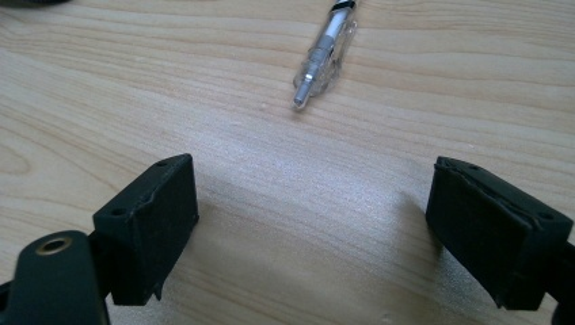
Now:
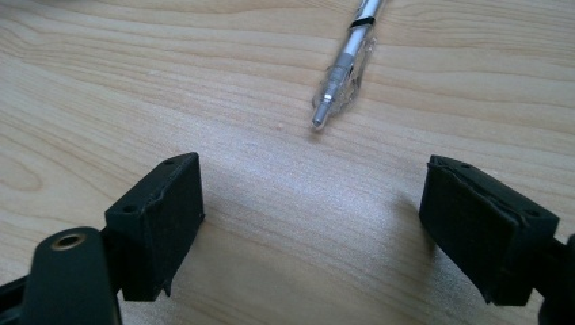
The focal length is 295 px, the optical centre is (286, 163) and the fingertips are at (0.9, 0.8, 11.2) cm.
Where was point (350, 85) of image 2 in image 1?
[331, 66]
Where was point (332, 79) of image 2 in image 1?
[313, 60]
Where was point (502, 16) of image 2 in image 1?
out of view
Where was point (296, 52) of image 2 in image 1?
[279, 36]
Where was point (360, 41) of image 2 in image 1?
[340, 23]
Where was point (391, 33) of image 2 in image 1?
[371, 16]
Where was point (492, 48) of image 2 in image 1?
[470, 29]
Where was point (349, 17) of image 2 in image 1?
[330, 1]
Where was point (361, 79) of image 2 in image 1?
[342, 60]
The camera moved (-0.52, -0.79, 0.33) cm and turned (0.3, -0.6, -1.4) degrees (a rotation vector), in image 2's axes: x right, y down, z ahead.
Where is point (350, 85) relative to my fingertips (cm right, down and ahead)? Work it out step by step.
Same point in image 1: (331, 66)
Lens distortion: small
Without the rotation = (331, 66) rotated by (-0.3, 0.6, 1.4) degrees = (336, 69)
Parallax in y = 69 - 85 = -16 px
Pixels from centre = 69 - 163 = -94 px
Depth = (focal length * move down - pixels from centre * move ahead) / parallax = (295 * (-0.79) - (-94) * 0.33) / (-16) = (-233.05 - (-31.02)) / (-16) = -202.03 / (-16) = 12.6 cm
Right of the camera = (x - centre x) * depth / focal length = (350 - 286) * 12.6 / 295 = 2.7 cm
Down from the camera = (y - centre y) * depth / focal length = (85 - 163) * 12.6 / 295 = -3.3 cm
From the fingertips = (right, down, depth) - fingertips = (2.7, -3.3, 12.6) - (0.9, 0.8, 11.2) = (1.8, -4.1, 1.4) cm
Between the fingers? no
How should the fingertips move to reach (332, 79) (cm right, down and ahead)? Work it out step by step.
Same point in image 1: (313, 60)
Lens distortion: small
Without the rotation = (313, 60) rotated by (-0.3, 0.6, 1.4) degrees = (319, 62)
Parallax in y = 62 - 79 = -17 px
Pixels from centre = 62 - 163 = -101 px
Depth = (focal length * move down - pixels from centre * move ahead) / parallax = (295 * (-0.79) - (-101) * 0.33) / (-17) = (-233.05 - (-33.33)) / (-17) = -199.72 / (-17) = 11.7 cm
Right of the camera = (x - centre x) * depth / focal length = (332 - 286) * 11.7 / 295 = 1.8 cm
Down from the camera = (y - centre y) * depth / focal length = (79 - 163) * 11.7 / 295 = -3.3 cm
From the fingertips = (right, down, depth) - fingertips = (1.8, -3.3, 11.7) - (0.9, 0.8, 11.2) = (0.9, -4.1, 0.5) cm
Between the fingers? no
